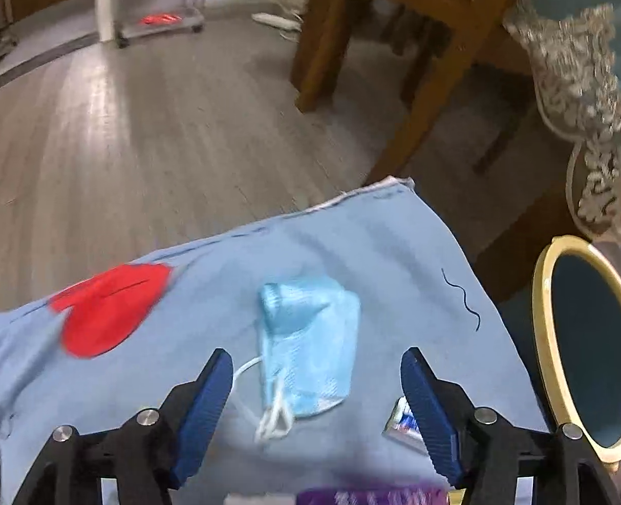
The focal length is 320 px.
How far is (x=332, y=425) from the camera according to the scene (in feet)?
0.529

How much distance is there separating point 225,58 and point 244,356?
0.986m

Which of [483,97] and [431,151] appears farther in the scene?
[483,97]

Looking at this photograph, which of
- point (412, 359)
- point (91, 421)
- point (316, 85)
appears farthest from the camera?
point (316, 85)

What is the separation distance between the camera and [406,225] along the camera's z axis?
0.251m

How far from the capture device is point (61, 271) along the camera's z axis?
402mm

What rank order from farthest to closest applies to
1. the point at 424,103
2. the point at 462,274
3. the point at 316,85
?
the point at 316,85
the point at 424,103
the point at 462,274

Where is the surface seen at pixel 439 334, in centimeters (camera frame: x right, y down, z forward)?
(9.2, 5.7, 20.4)

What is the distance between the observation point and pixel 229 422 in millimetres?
151

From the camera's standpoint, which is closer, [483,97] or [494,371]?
[494,371]

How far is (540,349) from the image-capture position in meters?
0.193

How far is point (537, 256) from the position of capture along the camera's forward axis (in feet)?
1.136

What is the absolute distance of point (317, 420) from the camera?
16.2 centimetres

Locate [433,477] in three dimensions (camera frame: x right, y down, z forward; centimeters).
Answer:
(7.8, 14.0, 14.9)

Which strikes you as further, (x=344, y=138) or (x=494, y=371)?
(x=344, y=138)

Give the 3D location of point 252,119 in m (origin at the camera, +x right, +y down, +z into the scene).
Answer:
(-0.134, -0.311, 0.676)

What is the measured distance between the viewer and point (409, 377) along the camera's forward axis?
3.96 inches

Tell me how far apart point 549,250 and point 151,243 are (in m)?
0.538

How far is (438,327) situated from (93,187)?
2.038 feet

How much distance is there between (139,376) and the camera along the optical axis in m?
0.154

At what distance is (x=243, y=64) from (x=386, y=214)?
0.838 m

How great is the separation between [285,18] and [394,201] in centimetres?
133.0

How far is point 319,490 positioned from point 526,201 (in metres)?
0.923
